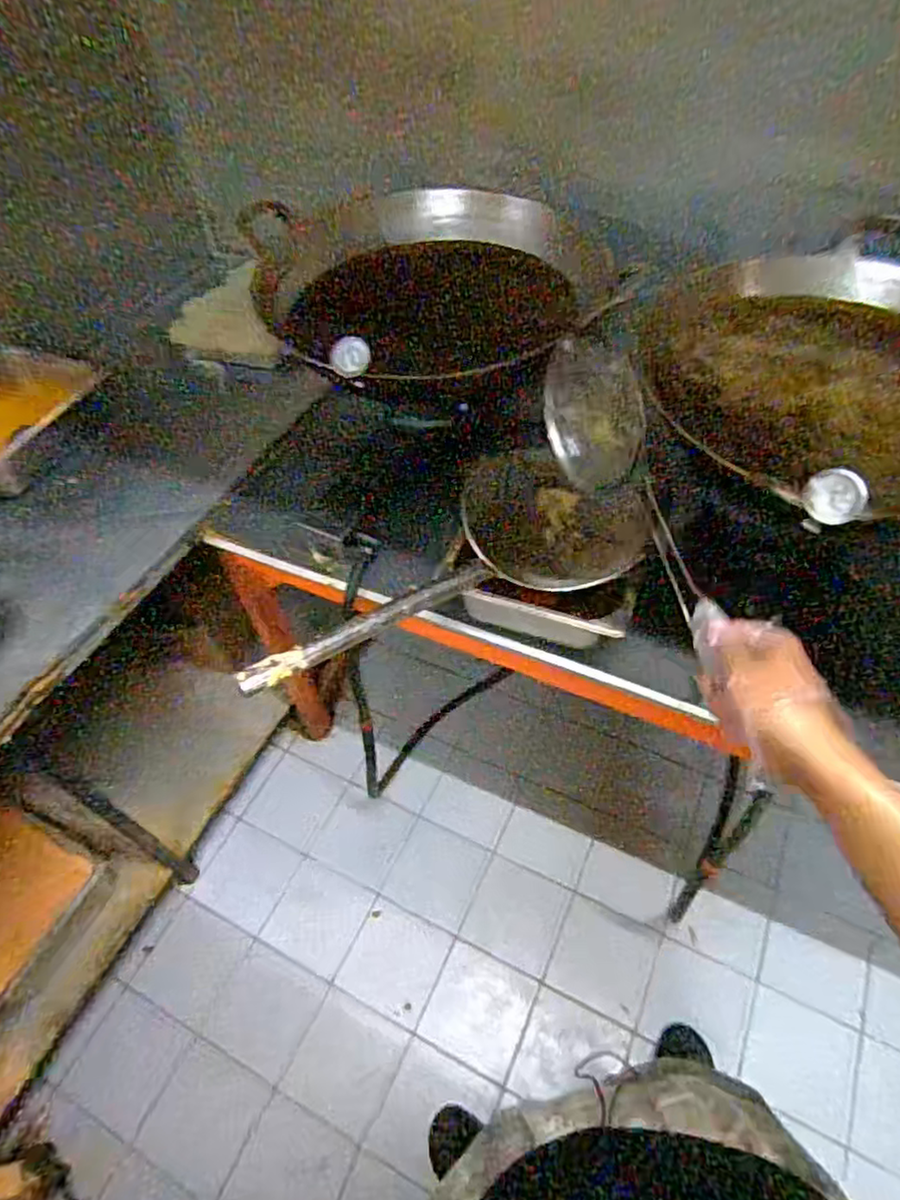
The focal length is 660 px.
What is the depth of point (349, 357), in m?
0.896
